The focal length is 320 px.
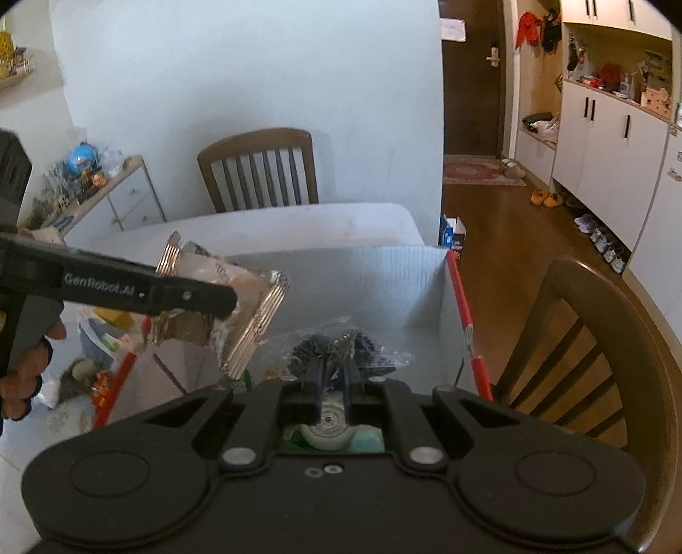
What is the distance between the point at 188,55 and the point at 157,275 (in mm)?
1262

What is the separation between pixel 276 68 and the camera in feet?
3.103

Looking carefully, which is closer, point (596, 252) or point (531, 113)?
point (596, 252)

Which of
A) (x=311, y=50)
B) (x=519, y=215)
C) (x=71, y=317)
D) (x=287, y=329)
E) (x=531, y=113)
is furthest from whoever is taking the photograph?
(x=531, y=113)

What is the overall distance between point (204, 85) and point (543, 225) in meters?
2.109

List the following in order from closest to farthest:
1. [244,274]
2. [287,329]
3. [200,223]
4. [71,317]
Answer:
1. [244,274]
2. [287,329]
3. [71,317]
4. [200,223]

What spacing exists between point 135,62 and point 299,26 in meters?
0.687

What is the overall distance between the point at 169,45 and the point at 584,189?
243.3 cm

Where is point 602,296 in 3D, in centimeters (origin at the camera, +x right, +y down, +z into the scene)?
(36.9, 0.8, 32.2)

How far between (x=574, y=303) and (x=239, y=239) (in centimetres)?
56.0

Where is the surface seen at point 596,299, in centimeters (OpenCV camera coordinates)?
(36.5, 1.2, 33.2)

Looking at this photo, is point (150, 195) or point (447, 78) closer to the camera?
point (150, 195)

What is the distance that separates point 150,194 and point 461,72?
254.6 centimetres

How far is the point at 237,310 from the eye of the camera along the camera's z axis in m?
0.200

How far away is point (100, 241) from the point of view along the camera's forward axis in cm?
64.9

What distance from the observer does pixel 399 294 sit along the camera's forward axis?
0.320 m

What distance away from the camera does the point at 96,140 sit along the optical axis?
105.0 cm

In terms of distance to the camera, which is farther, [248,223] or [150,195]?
[150,195]

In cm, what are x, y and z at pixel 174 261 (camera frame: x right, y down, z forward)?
(-10.9, -2.1, 19.6)

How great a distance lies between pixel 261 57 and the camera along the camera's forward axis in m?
0.912

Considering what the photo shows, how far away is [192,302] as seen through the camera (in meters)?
0.150

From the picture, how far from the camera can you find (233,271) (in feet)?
0.686

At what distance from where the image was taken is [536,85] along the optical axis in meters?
1.910
